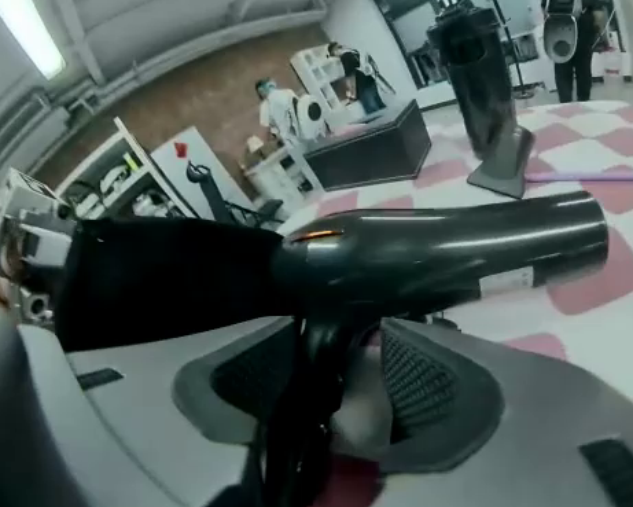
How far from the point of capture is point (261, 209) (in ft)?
7.062

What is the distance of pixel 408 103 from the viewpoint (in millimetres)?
259

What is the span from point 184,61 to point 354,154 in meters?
3.253

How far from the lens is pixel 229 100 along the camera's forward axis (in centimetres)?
242.2

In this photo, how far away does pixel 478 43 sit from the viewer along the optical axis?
0.337 feet

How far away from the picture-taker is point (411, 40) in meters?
2.144

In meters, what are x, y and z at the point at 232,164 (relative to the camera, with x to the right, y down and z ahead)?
(-1.219, -1.230, 2.700)

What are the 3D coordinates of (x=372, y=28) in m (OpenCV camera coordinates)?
(0.901, -3.890, 2.260)

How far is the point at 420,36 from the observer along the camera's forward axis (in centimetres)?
200.2

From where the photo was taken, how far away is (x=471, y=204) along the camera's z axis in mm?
184

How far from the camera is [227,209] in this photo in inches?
59.88

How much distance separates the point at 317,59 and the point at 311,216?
12.861ft

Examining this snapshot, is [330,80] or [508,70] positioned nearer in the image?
[508,70]

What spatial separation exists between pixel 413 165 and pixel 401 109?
92mm

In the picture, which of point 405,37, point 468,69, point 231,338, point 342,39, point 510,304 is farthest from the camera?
point 342,39

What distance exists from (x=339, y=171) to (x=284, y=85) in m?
3.570

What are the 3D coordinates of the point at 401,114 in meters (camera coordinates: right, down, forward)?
(0.120, -0.196, 0.239)

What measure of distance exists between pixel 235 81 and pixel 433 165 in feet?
11.352

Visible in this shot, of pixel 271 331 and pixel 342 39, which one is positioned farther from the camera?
pixel 342 39

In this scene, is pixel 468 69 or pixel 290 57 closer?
pixel 468 69

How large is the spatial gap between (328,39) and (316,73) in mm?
1251

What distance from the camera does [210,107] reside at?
7.614 feet

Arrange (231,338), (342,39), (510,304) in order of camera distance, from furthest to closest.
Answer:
(342,39) → (510,304) → (231,338)
